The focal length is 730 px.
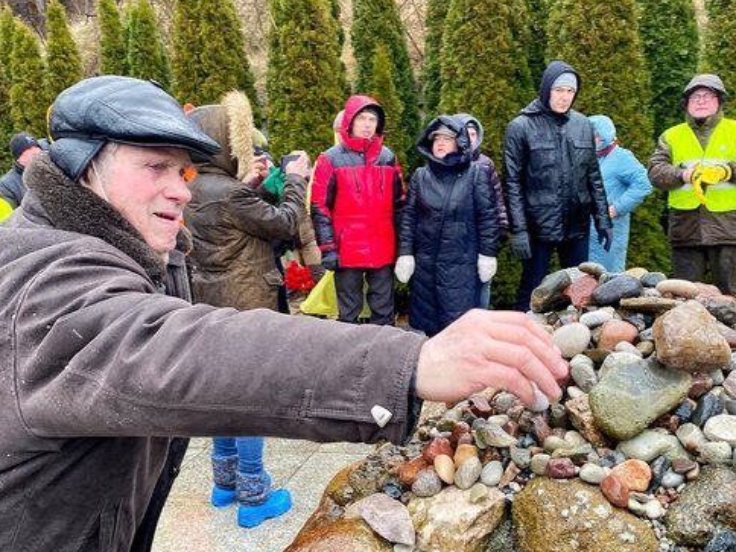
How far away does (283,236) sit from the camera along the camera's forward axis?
3995mm

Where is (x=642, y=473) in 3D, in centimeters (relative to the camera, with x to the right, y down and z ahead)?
(91, 66, 244)

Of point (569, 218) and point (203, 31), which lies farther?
point (203, 31)

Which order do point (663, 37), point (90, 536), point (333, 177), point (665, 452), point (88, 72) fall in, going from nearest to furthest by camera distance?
1. point (90, 536)
2. point (665, 452)
3. point (333, 177)
4. point (663, 37)
5. point (88, 72)

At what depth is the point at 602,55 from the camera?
283 inches

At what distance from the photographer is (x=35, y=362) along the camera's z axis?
1064mm

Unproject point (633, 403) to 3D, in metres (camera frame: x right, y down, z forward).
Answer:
(0.90, 0.44, 2.51)

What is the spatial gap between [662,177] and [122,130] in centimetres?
494

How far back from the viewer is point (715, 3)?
7273 mm

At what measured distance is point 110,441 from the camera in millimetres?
1270

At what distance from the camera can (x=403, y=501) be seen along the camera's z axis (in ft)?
8.87

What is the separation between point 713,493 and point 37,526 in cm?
201

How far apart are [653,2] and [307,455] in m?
6.08

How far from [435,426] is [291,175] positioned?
203 cm

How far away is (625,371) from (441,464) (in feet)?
2.39

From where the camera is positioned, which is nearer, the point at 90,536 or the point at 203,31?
the point at 90,536

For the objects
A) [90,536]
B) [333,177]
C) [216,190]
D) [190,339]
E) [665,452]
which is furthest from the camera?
[333,177]

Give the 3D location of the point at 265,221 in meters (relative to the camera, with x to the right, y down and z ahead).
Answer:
(-0.54, -0.29, 3.87)

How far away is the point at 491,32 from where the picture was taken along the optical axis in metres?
7.44

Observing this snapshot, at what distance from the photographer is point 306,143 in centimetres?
797

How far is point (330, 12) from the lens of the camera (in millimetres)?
8521

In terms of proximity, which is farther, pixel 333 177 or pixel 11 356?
pixel 333 177

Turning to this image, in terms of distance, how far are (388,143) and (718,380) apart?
5.66 meters
